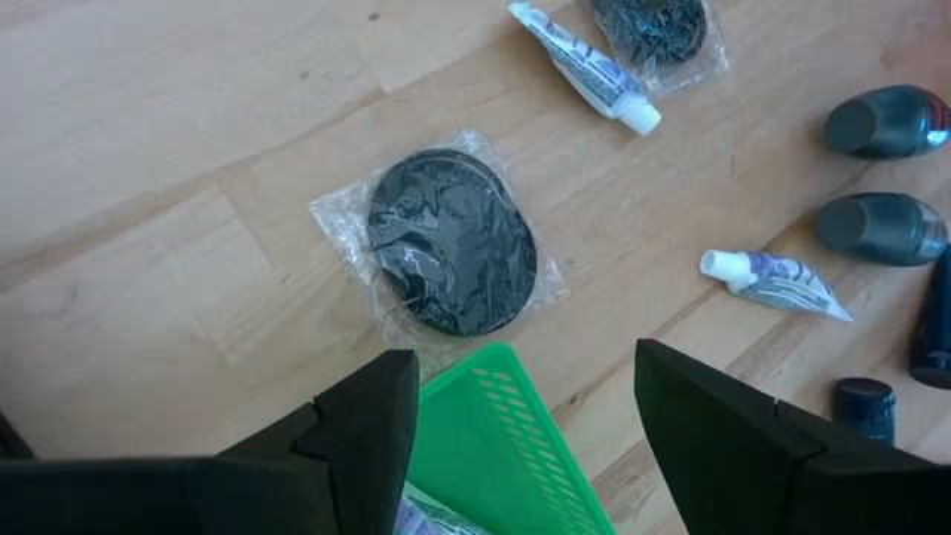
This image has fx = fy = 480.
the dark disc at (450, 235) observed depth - 244 millimeters
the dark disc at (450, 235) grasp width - 77 millimeters
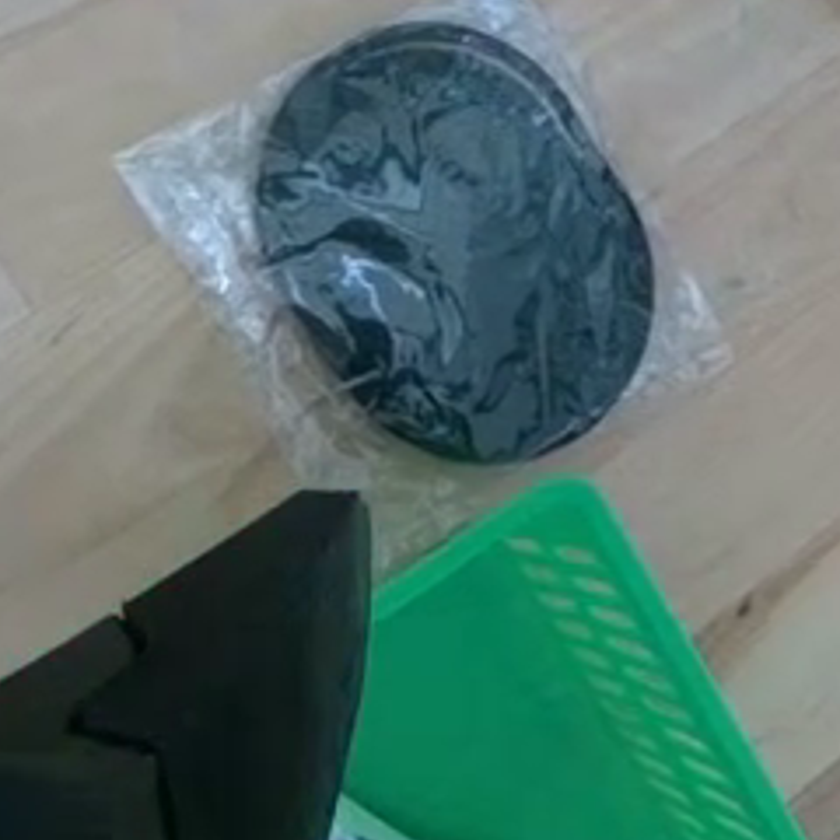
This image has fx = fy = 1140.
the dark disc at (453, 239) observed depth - 244 millimeters
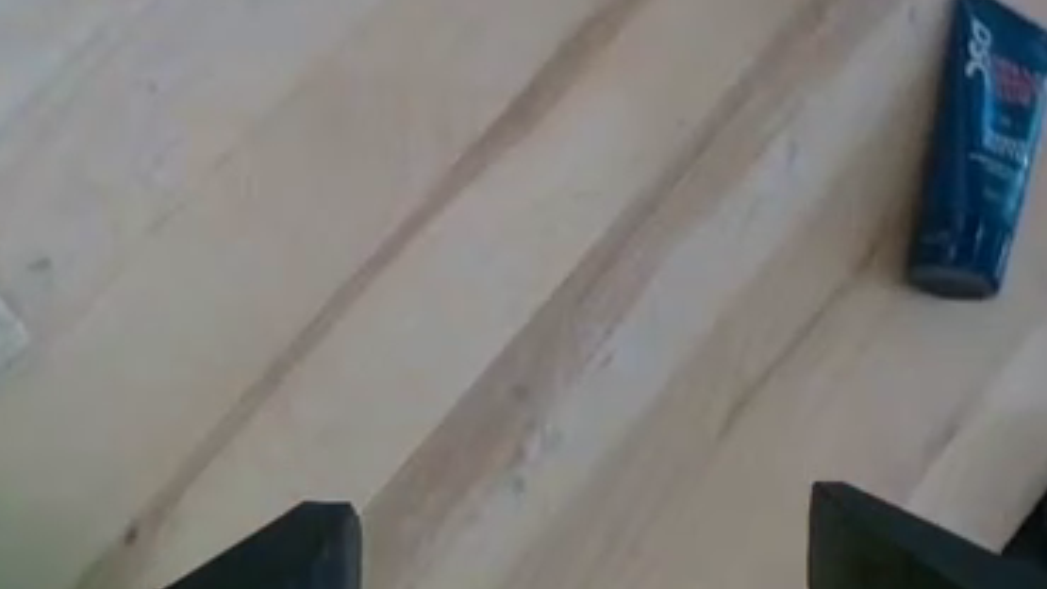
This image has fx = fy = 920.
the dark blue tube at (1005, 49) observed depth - 303 millimeters
